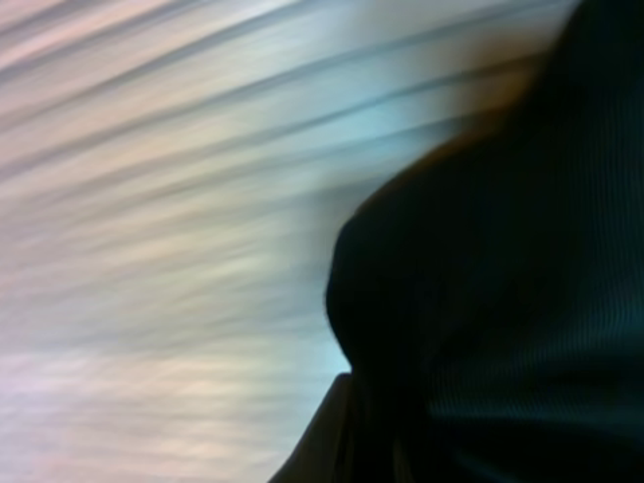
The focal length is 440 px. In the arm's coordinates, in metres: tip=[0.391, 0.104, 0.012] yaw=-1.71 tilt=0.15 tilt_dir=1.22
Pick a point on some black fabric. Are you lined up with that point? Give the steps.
Black fabric: at (568, 283)
Going straight down, the gripper lands at: (382, 348)
Error right in the image ≈ 0.043 m
Error up in the image ≈ 0.020 m
Image right, in the arm's axes = (cos(yaw), sin(yaw)) = (cos(-1.71), sin(-1.71)) = (-0.139, -0.990)
Image up, in the arm's axes = (-sin(yaw), cos(yaw)) = (0.990, -0.139)
Move = error right * image right + error up * image up = 0.043 * (-0.139, -0.990) + 0.020 * (0.990, -0.139) = (0.014, -0.045) m
Goal = tip + move = (0.391, 0.104) + (0.014, -0.045) = (0.405, 0.059) m
Distance to move = sqrt(0.014^2 + (-0.045)^2) = 0.047 m
Lined up (within 0.02 m)? 0.047 >= 0.02, so no
